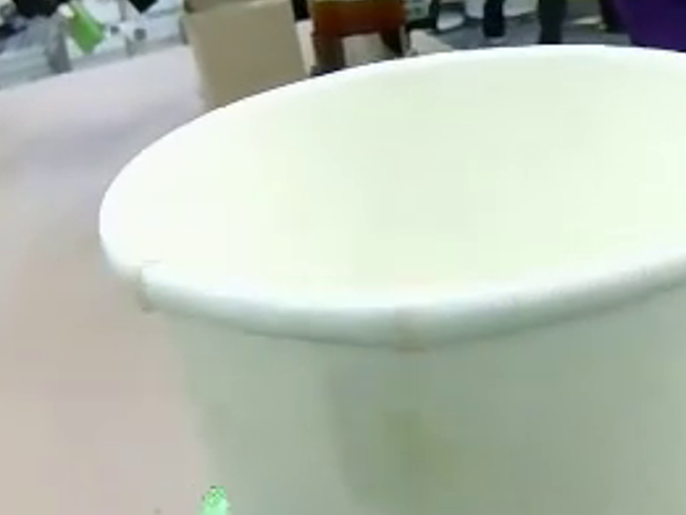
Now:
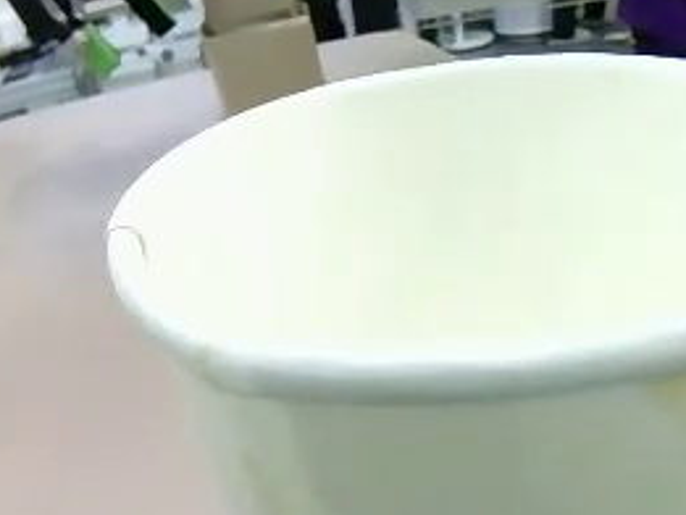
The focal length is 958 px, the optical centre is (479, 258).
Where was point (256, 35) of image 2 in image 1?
[236, 12]
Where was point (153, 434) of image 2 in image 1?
[143, 391]
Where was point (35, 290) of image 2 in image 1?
[21, 257]
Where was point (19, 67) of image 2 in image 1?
out of view
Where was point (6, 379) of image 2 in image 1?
out of view
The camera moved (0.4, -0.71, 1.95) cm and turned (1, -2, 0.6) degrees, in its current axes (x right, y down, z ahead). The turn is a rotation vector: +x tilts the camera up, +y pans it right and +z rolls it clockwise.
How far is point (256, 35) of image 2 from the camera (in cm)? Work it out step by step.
Match in image 1: (236, 12)
Lens distortion: too large to triangulate
Depth: about 72.1 cm
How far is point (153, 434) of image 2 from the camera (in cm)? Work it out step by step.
Match in image 1: (143, 391)
Lens distortion: too large to triangulate
Depth: about 36.8 cm
